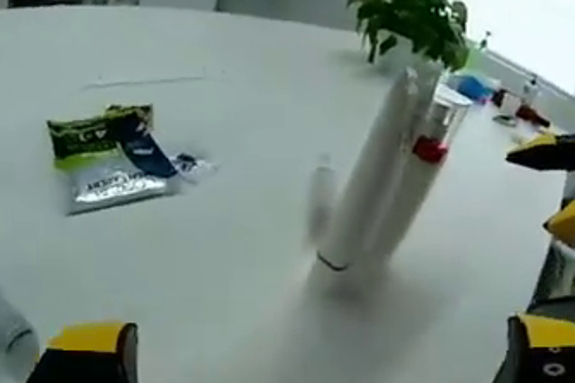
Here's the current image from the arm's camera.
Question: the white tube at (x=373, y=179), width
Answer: 2.7 cm

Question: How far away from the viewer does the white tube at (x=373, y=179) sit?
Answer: 22.2 cm

